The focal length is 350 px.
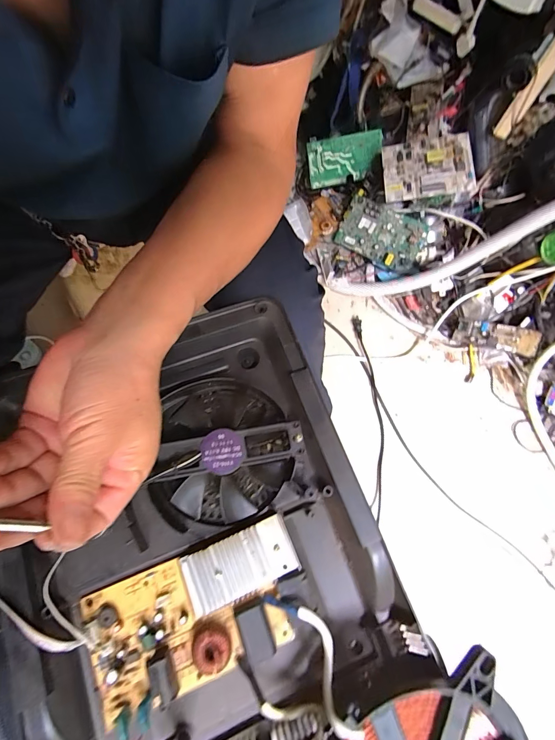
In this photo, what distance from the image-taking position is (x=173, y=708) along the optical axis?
0.268 metres

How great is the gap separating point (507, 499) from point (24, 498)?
92.5 cm

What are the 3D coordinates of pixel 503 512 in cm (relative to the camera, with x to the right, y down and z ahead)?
(50.6, 31.7, 79.0)

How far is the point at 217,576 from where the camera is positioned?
277 mm

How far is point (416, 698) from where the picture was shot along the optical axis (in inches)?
9.38

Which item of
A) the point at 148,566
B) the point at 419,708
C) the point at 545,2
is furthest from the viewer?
the point at 545,2

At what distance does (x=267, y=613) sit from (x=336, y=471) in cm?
12.3

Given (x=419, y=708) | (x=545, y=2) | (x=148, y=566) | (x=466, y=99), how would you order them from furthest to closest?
1. (x=466, y=99)
2. (x=545, y=2)
3. (x=148, y=566)
4. (x=419, y=708)

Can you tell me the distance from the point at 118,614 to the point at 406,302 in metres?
0.884

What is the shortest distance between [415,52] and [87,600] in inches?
45.00

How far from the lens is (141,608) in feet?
0.910

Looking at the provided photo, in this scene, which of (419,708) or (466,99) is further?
(466,99)

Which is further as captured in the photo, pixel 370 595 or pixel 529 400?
pixel 529 400

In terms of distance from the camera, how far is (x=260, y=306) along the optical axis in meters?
0.342

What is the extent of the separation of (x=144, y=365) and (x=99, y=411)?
4.0 cm

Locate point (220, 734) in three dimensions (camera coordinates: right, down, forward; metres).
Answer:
(-0.043, 0.277, 0.269)

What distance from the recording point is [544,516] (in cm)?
78.9

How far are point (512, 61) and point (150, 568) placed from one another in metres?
1.070

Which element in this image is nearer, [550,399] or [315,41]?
[315,41]

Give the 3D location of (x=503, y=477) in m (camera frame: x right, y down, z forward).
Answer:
(0.522, 0.249, 0.815)

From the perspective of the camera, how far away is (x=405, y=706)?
237 millimetres

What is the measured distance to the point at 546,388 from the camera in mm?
855

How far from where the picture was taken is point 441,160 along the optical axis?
830 millimetres
